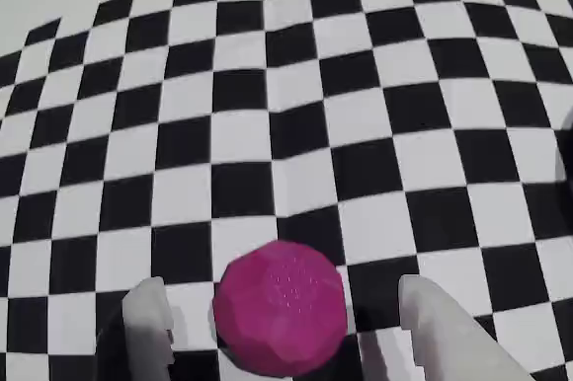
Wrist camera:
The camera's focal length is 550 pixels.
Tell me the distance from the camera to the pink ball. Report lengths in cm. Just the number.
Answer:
11.9
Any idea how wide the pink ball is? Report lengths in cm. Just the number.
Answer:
3.2
